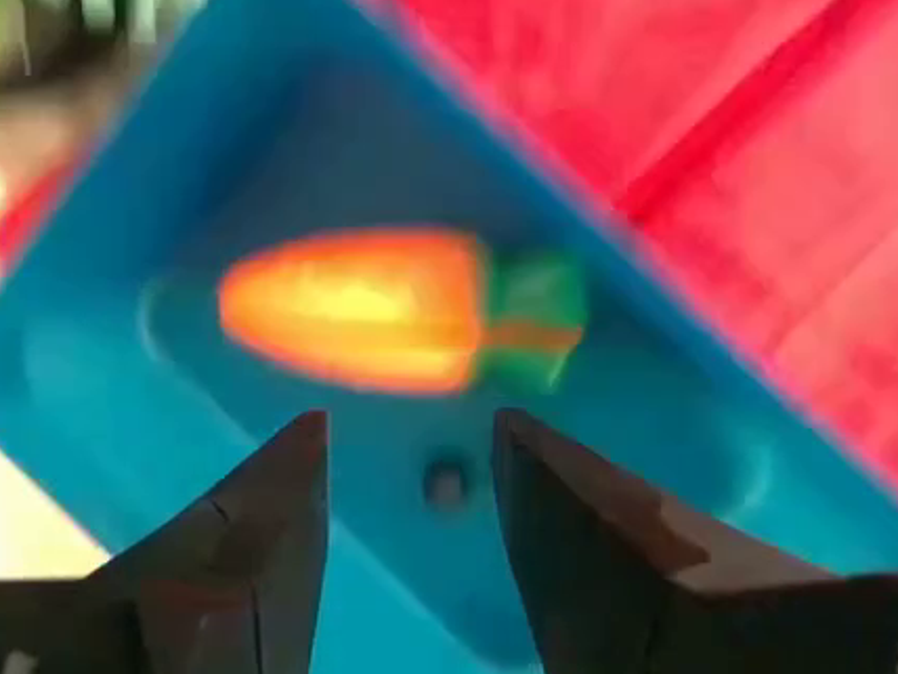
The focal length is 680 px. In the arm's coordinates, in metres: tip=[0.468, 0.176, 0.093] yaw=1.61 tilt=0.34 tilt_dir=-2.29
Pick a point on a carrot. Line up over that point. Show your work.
Carrot: pixel (364, 309)
Going straight down, the gripper lands at: (456, 368)
Error right in the picture ≈ -0.021 m
Error up in the picture ≈ 0.014 m
Picture right, in the arm's axes = (cos(yaw), sin(yaw)) = (cos(1.61), sin(1.61)) = (-0.039, 0.999)
Picture up, in the arm's axes = (-sin(yaw), cos(yaw)) = (-0.999, -0.039)
Move = error right * picture right + error up * picture up = -0.021 * (-0.039, 0.999) + 0.014 * (-0.999, -0.039) = (-0.013, -0.022) m
Goal = tip + move = (0.468, 0.176) + (-0.013, -0.022) = (0.455, 0.154) m
Distance to move = sqrt((-0.013)^2 + (-0.022)^2) = 0.026 m
Lined up already (within 0.02 m)? 0.026 >= 0.02, so no
